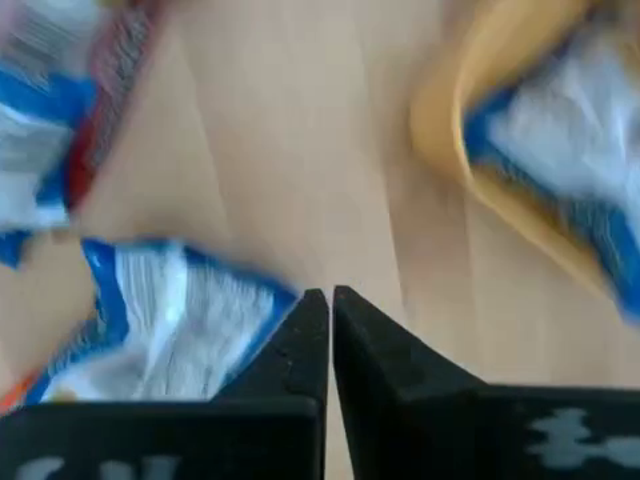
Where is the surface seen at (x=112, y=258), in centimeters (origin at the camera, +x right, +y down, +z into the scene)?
(-9.8, 0.9, 19.6)

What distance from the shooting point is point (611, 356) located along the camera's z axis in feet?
1.080

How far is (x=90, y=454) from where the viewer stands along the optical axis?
0.113 feet

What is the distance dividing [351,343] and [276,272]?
0.634 feet

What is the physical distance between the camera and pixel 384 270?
0.939 ft

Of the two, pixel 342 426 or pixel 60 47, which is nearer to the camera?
pixel 60 47

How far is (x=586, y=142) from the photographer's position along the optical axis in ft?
0.765

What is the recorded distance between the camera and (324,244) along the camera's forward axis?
0.903ft

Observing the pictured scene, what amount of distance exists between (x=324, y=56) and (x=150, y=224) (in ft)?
0.462

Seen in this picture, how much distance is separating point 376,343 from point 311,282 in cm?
20.2

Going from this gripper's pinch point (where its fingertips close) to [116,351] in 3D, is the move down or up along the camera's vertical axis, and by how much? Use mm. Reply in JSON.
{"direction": "down", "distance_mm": 37}

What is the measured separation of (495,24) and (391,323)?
0.169 m

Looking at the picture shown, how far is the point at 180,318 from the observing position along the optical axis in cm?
21.7

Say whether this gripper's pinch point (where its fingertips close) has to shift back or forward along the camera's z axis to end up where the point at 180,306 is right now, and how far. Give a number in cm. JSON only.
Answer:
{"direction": "forward", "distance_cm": 10.7}

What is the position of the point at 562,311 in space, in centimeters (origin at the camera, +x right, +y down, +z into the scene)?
(16.7, 5.0, 31.3)

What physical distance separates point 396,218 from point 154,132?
0.511 feet

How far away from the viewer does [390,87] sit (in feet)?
0.855

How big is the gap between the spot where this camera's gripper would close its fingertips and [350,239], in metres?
0.170

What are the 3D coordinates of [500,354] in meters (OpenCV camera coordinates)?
(0.126, 0.080, 0.314)

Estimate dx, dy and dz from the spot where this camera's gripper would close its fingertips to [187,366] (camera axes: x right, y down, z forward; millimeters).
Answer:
(-71, 47, 111)

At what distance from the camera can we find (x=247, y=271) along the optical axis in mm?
267

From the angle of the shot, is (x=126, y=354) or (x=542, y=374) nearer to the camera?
(x=126, y=354)

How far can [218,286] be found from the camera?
233 mm

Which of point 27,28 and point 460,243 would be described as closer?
point 27,28

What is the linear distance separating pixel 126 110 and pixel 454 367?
224mm
